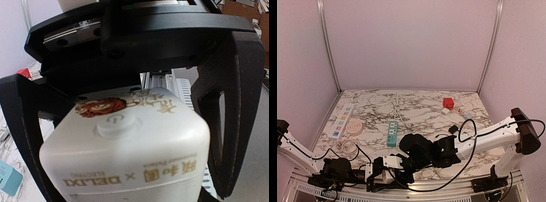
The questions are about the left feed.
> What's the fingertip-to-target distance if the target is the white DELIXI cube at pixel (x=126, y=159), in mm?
68 mm
